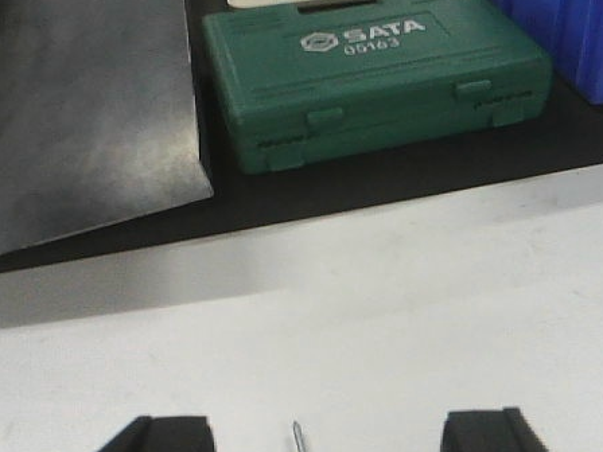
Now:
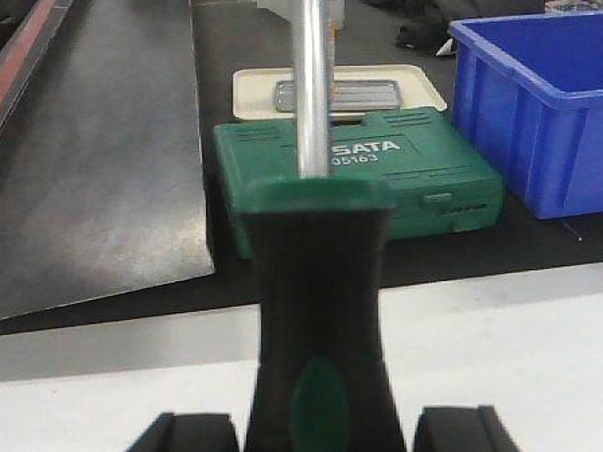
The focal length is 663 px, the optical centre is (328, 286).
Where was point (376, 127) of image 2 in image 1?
[395, 4]
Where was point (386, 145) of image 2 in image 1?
[409, 26]
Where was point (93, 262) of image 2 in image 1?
[73, 189]
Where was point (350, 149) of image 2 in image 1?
[366, 34]
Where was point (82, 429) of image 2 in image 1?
[76, 384]
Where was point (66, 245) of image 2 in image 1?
[42, 170]
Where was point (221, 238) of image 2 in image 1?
[219, 153]
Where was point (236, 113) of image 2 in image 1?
[230, 1]
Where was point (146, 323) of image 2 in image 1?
[142, 255]
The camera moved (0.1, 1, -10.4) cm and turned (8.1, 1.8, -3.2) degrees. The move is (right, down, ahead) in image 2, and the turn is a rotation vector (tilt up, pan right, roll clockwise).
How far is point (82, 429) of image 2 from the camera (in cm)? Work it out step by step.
Match in image 1: (76, 384)
Lens distortion: small
With the camera's turn undone = (76, 384) rotated by (-8.1, -1.8, 3.2) degrees = (36, 469)
Shift in x = 36 − 82 = -46 px
Pixels from centre = 36 − 328 = -292 px
Depth = (focal length × move right − pixels from centre × move ahead) ÷ shift = (663 × 0.1 − (-292) × (-10.4)) ÷ (-46) = (66.3 − 3036.8) ÷ (-46) = -2970.5 ÷ (-46) = 64.6 cm
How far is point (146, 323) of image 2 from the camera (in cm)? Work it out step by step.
Match in image 1: (142, 255)
Lens distortion: small
With the camera's turn undone = (142, 255) rotated by (-8.1, -1.8, 3.2) degrees = (118, 338)
Shift in x = 118 − 146 = -28 px
Pixels from centre = 118 − 328 = -210 px
Depth = (focal length × move right − pixels from centre × move ahead) ÷ shift = (663 × 0.1 − (-210) × (-10.4)) ÷ (-28) = (66.3 − 2184) ÷ (-28) = -2117.7 ÷ (-28) = 75.6 cm
